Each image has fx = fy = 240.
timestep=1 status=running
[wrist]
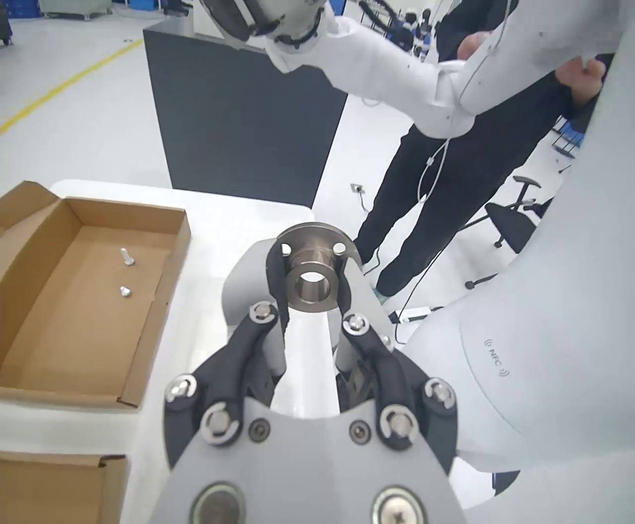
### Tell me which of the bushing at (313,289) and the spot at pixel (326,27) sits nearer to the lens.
bushing at (313,289)

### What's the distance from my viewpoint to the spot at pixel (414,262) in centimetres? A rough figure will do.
108

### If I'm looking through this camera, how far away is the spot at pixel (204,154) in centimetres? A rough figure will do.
107

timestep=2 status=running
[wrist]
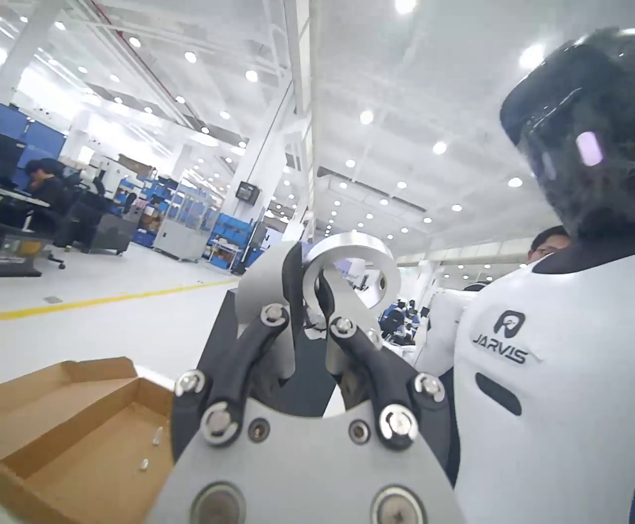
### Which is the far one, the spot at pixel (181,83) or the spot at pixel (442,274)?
spot at pixel (442,274)

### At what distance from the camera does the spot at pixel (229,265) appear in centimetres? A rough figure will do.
689

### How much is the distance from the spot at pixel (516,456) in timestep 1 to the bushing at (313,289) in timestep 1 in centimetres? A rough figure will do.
32

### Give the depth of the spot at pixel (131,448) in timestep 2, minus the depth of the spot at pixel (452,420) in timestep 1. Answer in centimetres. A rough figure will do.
38

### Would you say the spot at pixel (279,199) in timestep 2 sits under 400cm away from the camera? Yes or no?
No

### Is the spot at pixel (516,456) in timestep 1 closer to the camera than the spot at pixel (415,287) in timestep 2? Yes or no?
Yes

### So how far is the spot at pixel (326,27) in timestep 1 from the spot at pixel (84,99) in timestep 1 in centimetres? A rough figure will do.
300

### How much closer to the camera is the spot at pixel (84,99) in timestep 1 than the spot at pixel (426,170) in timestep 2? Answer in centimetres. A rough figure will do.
345

